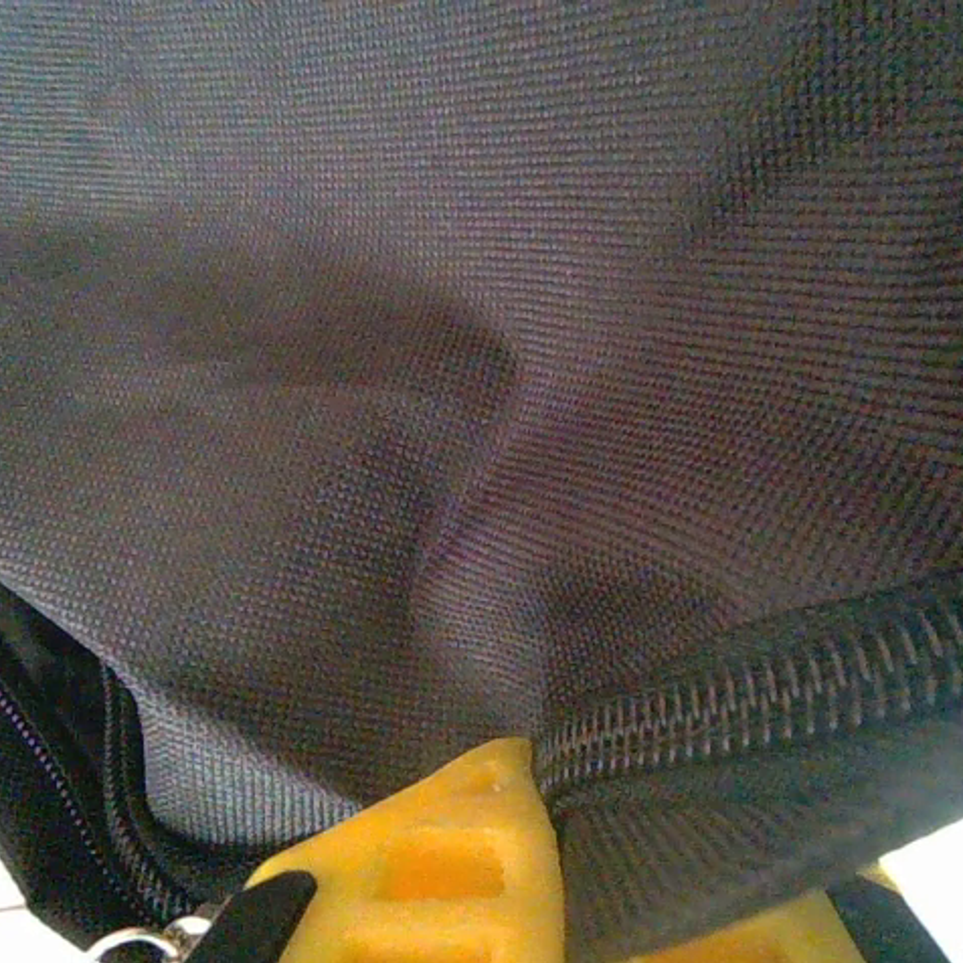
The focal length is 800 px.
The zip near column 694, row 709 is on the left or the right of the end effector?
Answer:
Right
